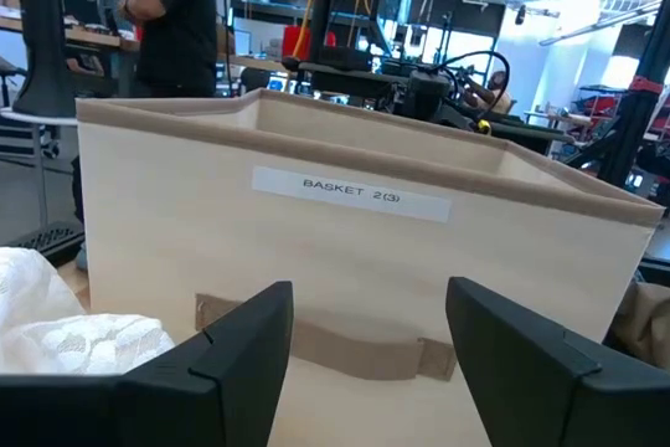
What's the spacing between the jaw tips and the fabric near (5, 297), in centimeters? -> Around 15 centimeters
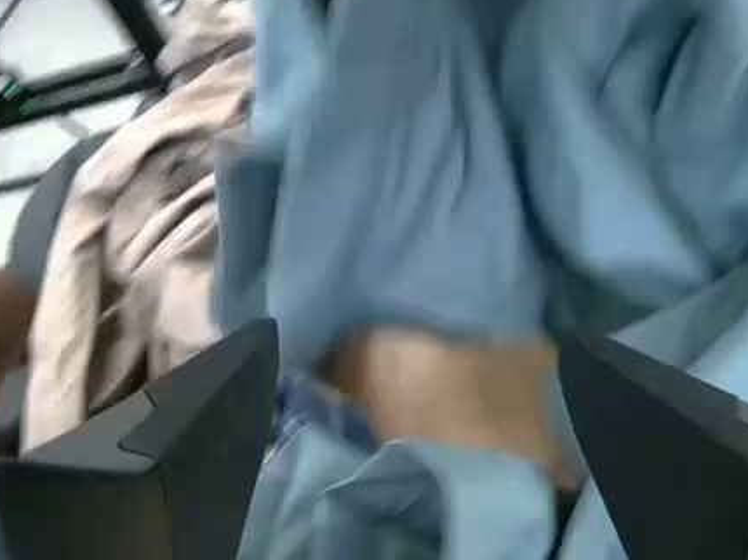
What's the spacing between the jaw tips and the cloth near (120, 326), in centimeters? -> Around 34 centimeters
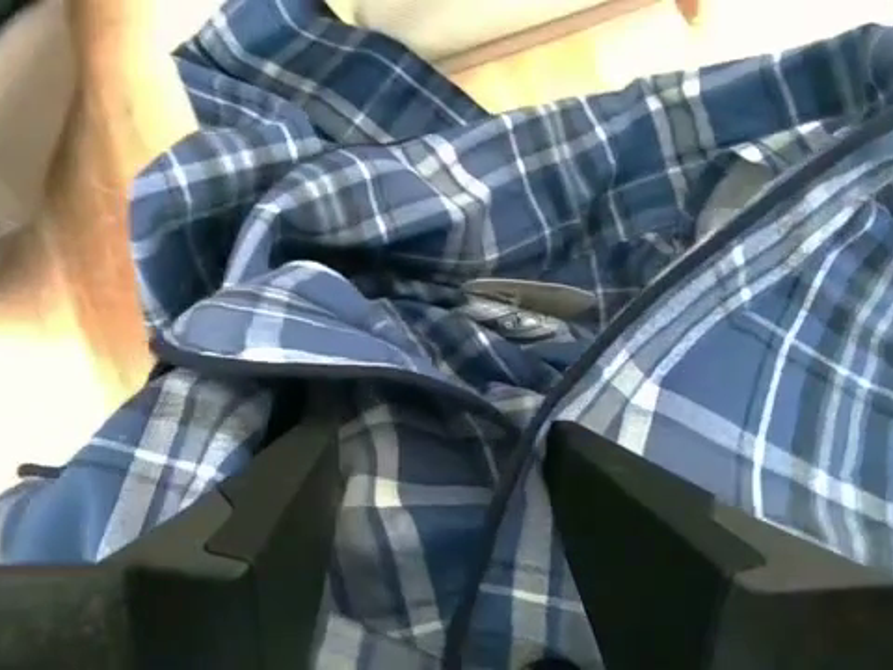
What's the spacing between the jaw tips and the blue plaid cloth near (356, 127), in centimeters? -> Around 18 centimeters
